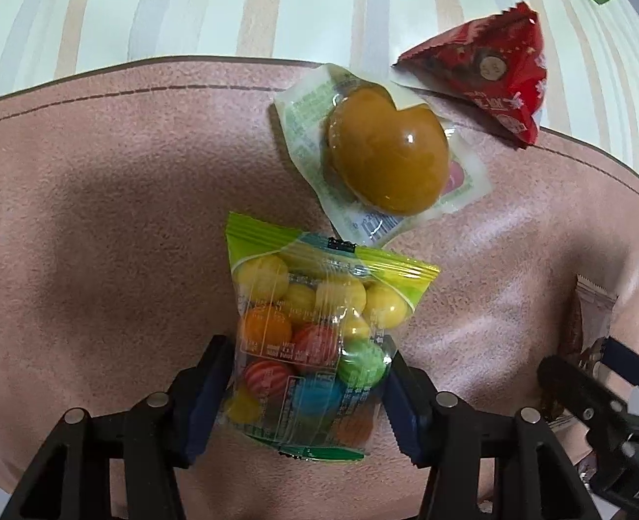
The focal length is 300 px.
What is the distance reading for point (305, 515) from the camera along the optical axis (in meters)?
0.124

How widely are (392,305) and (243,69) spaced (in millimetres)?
91

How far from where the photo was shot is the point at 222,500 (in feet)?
0.382

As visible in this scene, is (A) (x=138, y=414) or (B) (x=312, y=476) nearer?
(A) (x=138, y=414)

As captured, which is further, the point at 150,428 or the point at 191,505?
the point at 191,505

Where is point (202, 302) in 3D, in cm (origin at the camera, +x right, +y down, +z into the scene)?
(-4.1, 1.5, 9.9)

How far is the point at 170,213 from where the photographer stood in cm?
9.2

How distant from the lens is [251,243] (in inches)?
3.52

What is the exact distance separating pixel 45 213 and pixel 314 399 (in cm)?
12.2

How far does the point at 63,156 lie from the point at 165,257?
61 millimetres

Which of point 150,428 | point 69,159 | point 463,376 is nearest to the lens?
point 150,428

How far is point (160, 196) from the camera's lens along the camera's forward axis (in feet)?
0.296

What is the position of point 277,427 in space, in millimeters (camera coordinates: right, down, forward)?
(-13, 54, 86)

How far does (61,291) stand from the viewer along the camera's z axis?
0.088 m

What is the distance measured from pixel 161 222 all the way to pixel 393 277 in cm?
7.8

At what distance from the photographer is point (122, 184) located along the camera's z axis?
8.7 centimetres

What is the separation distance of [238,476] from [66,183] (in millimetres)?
149

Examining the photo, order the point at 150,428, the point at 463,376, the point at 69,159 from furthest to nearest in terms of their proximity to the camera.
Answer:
1. the point at 463,376
2. the point at 69,159
3. the point at 150,428

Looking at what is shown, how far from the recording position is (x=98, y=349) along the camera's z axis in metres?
0.094

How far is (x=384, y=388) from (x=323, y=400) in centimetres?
2.0

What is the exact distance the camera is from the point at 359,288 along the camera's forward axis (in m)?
0.088

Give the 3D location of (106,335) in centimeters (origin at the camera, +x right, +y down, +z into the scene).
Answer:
(-8.3, 3.0, 9.4)

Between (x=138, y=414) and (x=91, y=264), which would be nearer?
(x=138, y=414)
